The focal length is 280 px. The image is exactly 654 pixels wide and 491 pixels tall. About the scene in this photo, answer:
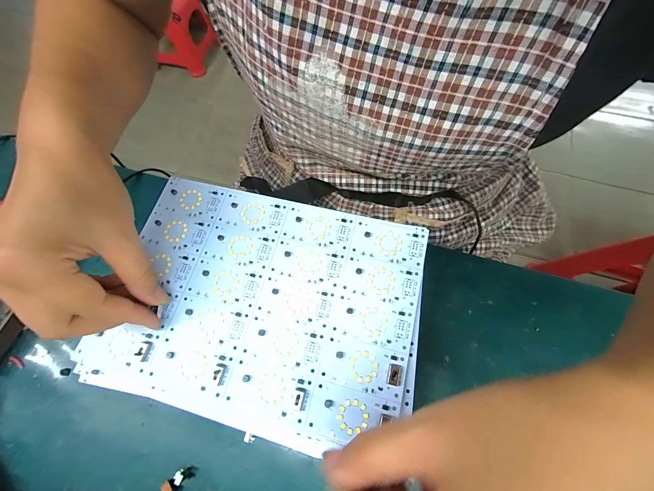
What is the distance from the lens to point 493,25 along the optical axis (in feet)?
0.418

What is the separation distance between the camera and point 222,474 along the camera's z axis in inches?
8.95

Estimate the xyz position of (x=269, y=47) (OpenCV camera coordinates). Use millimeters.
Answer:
(-33, -114, 159)

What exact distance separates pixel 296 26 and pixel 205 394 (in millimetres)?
236

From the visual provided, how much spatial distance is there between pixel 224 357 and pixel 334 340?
3.20 inches

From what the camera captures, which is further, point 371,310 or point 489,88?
point 371,310

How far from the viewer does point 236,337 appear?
207mm

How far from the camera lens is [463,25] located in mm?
129

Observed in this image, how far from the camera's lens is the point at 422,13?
132 millimetres

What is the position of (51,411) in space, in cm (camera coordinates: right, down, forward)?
(-24.6, 14.8, 24.7)

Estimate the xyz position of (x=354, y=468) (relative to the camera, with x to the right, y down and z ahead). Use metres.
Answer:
(0.012, 0.099, 0.122)

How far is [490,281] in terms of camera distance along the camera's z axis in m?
0.277

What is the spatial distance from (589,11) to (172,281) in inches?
11.30

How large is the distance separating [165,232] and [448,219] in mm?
281

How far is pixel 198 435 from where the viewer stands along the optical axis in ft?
0.787

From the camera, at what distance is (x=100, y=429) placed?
0.240 metres

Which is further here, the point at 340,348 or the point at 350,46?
the point at 340,348

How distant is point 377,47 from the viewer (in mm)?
148

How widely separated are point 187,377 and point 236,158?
142.8cm

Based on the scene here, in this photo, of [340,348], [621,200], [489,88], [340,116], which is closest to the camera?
[489,88]

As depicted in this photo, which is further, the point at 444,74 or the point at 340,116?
the point at 340,116

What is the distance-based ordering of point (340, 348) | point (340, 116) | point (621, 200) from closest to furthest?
point (340, 116) < point (340, 348) < point (621, 200)

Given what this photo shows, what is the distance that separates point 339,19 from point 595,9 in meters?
0.110
